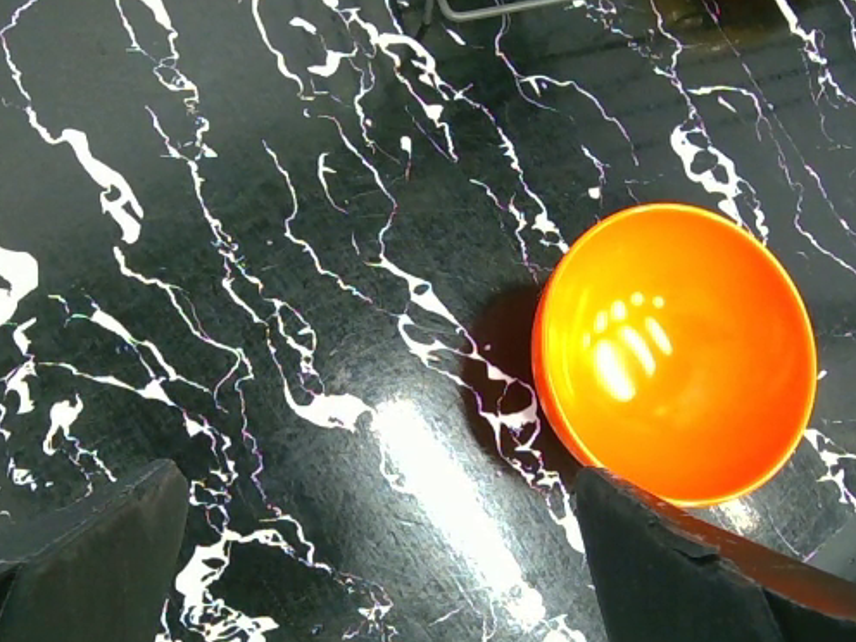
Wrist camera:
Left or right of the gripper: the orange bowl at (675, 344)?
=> Right.
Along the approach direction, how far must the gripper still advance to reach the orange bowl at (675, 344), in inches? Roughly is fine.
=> Roughly 5 in.
